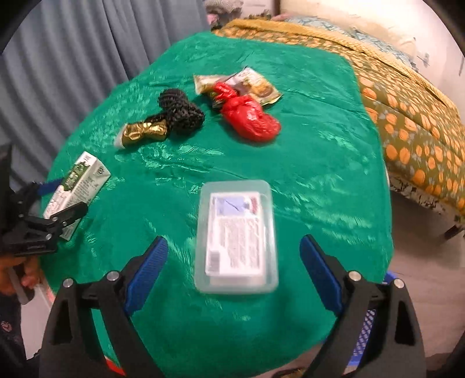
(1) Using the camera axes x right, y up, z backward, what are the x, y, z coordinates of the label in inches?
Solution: (0.1, -1.3, -4.9)
